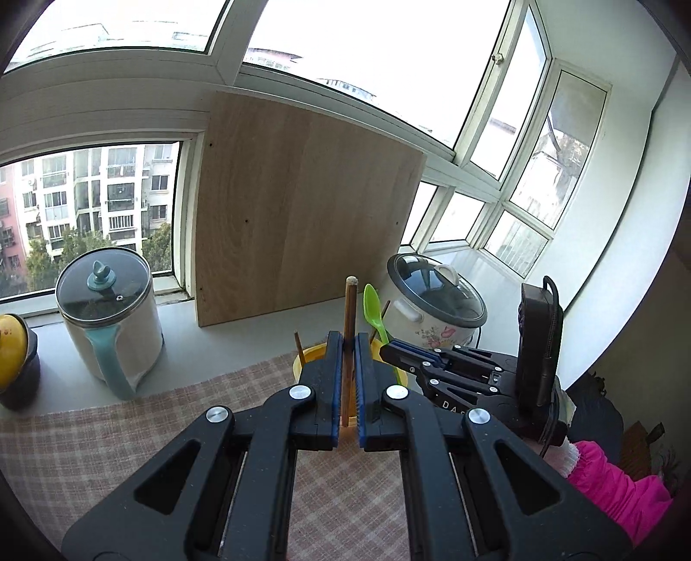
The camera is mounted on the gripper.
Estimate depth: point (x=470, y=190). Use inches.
43.6 inches.
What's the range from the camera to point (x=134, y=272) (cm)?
29.5 centimeters.
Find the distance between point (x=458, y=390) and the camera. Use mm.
169 millimeters.
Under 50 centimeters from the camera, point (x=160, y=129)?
Yes.
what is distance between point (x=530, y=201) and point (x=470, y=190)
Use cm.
63.1 centimeters.
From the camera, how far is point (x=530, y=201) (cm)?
134.5 centimeters.
